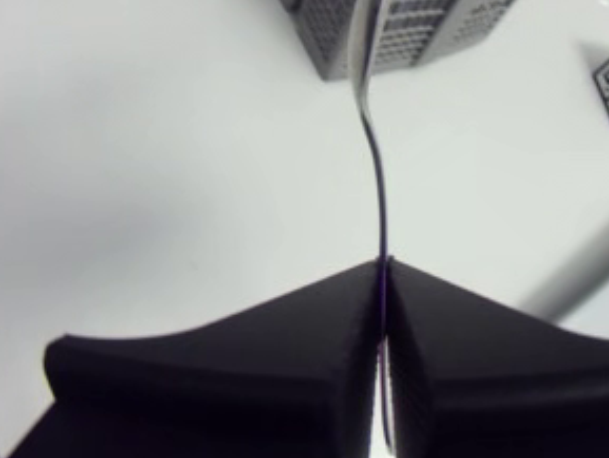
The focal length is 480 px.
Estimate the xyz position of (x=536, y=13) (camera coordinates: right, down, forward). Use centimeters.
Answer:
(20.5, -18.9, 36.0)

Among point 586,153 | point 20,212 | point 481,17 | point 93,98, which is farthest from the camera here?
point 586,153

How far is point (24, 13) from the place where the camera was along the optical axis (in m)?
0.266

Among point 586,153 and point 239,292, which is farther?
point 586,153

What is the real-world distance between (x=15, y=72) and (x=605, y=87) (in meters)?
0.450

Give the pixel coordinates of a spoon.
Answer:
(376, 136)

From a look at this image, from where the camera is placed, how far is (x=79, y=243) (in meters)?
0.236

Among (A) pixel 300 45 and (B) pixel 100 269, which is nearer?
(B) pixel 100 269

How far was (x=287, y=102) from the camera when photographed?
0.932 feet

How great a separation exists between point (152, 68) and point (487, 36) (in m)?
0.246

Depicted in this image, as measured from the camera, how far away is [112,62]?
27.0 centimetres

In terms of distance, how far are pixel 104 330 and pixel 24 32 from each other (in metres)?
0.198

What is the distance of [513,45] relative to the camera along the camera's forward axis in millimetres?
339

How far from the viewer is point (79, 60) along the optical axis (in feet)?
0.870

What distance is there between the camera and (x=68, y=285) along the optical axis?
22.8 centimetres

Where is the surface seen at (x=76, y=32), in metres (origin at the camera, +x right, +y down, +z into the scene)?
(-0.154, -0.118, 0.270)

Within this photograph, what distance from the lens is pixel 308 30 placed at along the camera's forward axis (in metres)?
0.284

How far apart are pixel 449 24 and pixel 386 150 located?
0.088 metres
